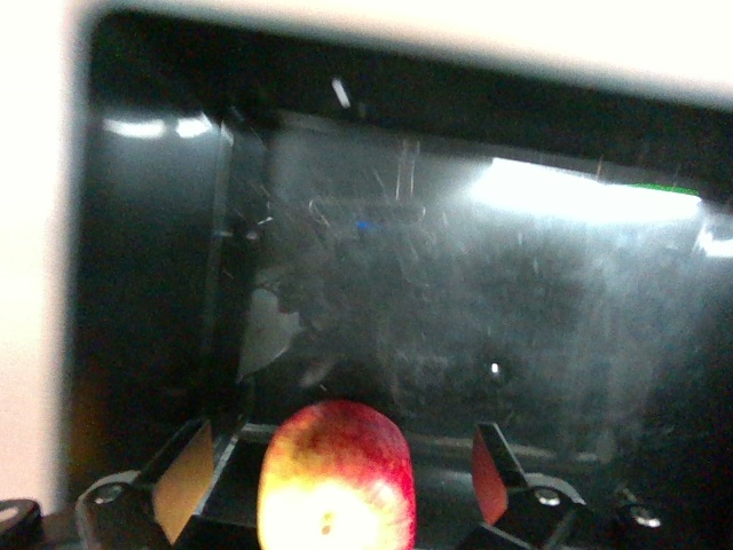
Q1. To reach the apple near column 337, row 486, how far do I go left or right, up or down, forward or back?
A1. left 0.1 inches, down 0.7 inches and forward 0.1 inches

